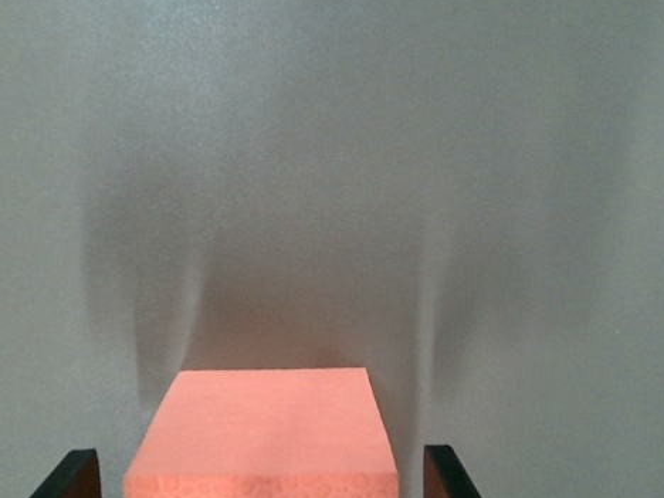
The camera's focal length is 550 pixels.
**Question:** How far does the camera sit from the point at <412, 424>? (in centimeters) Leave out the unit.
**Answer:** 17.9

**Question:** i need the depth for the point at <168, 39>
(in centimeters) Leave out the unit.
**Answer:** 15.7

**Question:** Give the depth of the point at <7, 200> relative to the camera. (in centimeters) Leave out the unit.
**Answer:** 16.1

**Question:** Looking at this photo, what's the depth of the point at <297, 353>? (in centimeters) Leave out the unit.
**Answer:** 17.3

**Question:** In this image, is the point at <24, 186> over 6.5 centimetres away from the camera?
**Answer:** Yep.

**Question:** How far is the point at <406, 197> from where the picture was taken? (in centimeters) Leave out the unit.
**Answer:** 16.8

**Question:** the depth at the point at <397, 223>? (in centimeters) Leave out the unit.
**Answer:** 16.9

